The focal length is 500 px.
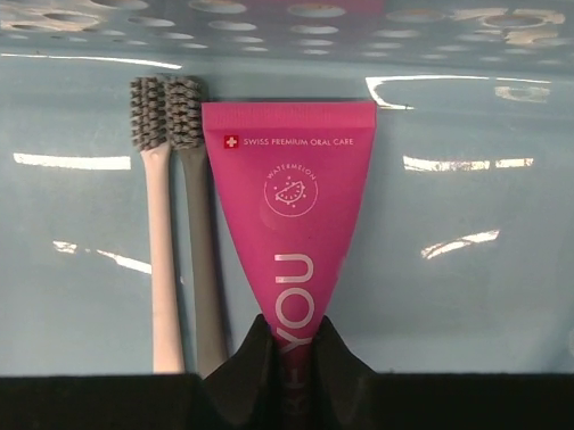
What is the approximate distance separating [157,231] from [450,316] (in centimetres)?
9.6

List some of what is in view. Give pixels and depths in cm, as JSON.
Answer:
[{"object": "pink tube", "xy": [290, 206], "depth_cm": 12.2}]

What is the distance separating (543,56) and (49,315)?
16.2cm

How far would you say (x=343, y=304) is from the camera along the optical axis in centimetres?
15.8

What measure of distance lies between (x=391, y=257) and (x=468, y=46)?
71mm

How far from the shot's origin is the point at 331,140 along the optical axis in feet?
0.408

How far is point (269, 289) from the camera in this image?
0.393 ft

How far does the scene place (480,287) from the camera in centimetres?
15.4

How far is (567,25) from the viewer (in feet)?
0.248

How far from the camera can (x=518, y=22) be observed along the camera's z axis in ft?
0.248

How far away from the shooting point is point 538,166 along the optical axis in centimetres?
14.4

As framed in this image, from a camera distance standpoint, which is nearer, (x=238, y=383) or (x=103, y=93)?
(x=238, y=383)

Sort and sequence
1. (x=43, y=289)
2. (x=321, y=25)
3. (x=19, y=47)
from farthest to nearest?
(x=43, y=289) → (x=19, y=47) → (x=321, y=25)

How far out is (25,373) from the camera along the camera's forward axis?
0.175 meters

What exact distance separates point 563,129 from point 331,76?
70 mm

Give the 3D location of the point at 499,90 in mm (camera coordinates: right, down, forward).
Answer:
(61, -36, 139)

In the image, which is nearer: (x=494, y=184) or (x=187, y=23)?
(x=187, y=23)

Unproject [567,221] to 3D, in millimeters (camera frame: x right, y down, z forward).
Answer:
(86, 2, 148)
